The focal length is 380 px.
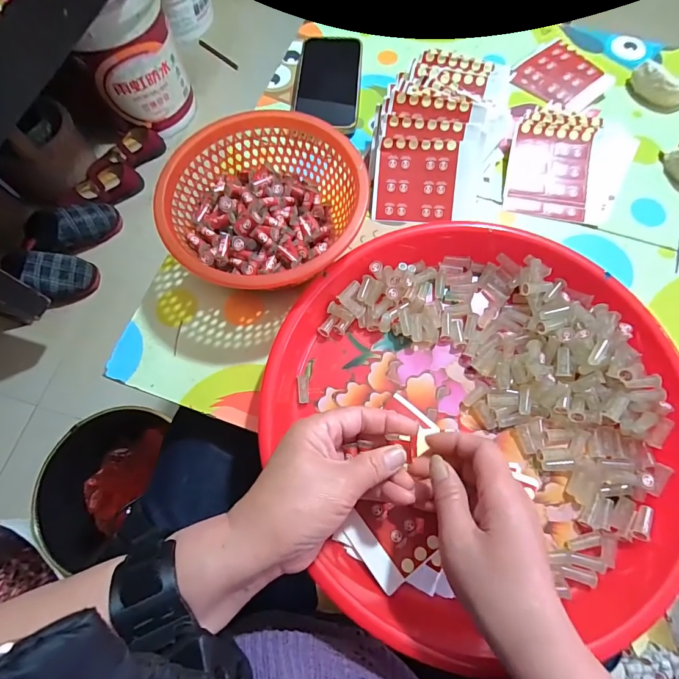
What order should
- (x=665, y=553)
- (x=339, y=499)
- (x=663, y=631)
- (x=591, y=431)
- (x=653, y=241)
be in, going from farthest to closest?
(x=663, y=631) > (x=653, y=241) > (x=591, y=431) > (x=665, y=553) > (x=339, y=499)

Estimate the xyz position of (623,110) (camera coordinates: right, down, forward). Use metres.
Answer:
(0.328, -0.265, 0.443)

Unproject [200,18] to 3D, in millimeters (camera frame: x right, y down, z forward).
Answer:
(-456, -1055, 1258)

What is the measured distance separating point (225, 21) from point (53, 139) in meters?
0.66

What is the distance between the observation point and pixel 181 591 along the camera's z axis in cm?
20.2

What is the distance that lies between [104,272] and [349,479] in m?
1.04

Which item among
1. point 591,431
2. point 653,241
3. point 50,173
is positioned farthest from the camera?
point 50,173

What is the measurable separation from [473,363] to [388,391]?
0.261 feet

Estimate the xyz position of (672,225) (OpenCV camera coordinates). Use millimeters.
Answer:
(340, -116, 391)

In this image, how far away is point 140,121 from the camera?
1.07m

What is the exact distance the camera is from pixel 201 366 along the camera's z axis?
0.35 m

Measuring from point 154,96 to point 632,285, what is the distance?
118.6 centimetres

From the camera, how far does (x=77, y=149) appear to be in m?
1.02

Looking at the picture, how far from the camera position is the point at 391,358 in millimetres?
343

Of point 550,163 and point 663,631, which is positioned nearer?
point 550,163

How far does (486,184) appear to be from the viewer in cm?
40.4

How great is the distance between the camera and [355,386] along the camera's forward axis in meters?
0.34

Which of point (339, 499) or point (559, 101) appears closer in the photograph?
point (339, 499)

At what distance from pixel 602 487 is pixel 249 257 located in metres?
0.34

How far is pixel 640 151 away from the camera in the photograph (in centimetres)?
42.4

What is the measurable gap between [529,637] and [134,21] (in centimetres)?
125.7

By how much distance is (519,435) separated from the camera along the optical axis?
1.036 feet
